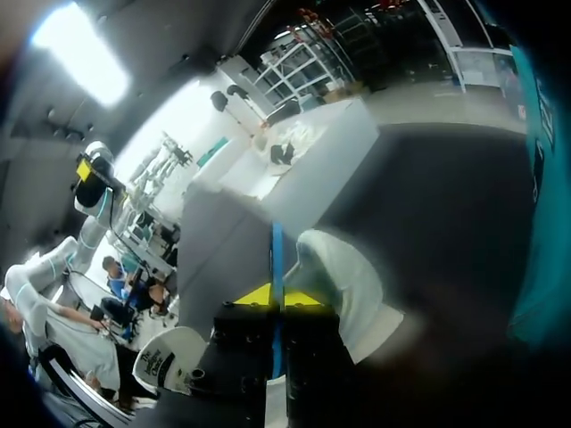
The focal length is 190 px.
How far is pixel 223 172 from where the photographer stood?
0.93m

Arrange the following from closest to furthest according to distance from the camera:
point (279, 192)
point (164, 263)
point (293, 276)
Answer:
1. point (293, 276)
2. point (279, 192)
3. point (164, 263)

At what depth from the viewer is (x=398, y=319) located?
13.0cm

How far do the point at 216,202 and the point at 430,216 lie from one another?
0.81 meters

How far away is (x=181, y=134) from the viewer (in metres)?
3.58

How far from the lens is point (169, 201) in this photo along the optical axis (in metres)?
3.77

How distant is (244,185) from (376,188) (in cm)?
44.7

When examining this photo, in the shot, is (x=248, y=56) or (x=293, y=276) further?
(x=248, y=56)

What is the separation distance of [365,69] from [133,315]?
7413 millimetres

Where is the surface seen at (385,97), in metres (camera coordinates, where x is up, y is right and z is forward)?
(1.755, 1.587, 2.081)

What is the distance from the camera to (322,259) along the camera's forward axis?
4.27 inches

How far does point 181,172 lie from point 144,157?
287.6 cm

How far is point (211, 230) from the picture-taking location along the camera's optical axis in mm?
630

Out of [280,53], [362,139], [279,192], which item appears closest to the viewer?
[279,192]

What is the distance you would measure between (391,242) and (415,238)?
30 millimetres

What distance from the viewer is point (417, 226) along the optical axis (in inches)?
6.90

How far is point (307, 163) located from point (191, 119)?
4451 mm

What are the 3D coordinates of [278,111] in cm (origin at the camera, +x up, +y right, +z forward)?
(85.4, -0.7, 138.1)

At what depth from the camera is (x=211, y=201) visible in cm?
93.8

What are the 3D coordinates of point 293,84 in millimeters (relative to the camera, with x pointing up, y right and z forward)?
(2815, 289, 3343)

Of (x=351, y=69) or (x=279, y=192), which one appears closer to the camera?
(x=279, y=192)

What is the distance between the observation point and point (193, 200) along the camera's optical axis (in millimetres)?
1472
